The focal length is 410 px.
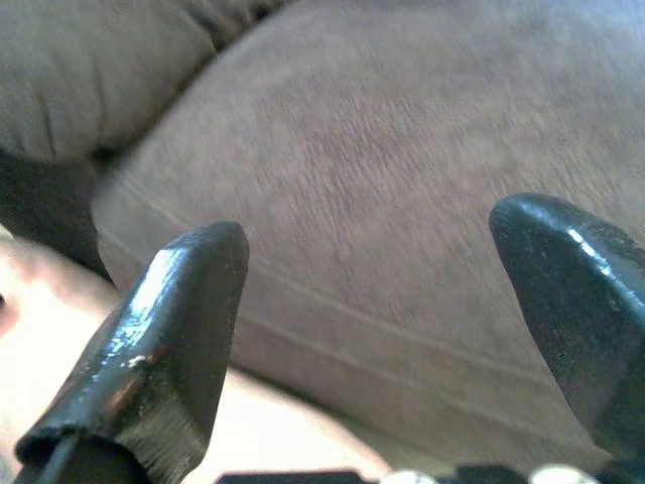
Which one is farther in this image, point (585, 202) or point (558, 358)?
point (585, 202)

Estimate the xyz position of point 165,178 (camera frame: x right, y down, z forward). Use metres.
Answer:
(-0.091, -0.033, 0.240)

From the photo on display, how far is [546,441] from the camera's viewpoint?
0.205m

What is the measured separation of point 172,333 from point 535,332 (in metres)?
0.075

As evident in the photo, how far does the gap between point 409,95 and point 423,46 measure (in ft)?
0.152

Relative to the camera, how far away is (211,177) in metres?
0.232

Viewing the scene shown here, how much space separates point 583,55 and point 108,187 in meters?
0.289

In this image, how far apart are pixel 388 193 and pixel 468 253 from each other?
0.158 ft

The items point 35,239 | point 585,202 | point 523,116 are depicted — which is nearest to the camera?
point 585,202

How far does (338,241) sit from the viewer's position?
0.680 feet

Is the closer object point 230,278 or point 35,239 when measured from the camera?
point 230,278

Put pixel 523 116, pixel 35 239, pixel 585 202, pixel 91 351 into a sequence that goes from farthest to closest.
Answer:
pixel 35 239, pixel 523 116, pixel 585 202, pixel 91 351

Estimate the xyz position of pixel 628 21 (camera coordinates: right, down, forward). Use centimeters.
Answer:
(18.5, -12.7, 24.4)

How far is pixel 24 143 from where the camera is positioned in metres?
0.209

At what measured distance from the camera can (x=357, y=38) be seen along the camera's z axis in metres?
0.266

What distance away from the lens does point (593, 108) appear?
0.204 metres

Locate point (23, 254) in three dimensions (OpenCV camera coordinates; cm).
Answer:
(-24.8, 1.7, 34.1)

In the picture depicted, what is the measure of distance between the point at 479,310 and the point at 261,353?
138mm

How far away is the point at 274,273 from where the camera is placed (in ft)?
0.723

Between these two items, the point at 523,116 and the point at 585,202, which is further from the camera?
the point at 523,116

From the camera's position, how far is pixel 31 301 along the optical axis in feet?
1.029

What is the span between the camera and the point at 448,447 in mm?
246

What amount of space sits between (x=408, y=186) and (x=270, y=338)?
0.121 metres
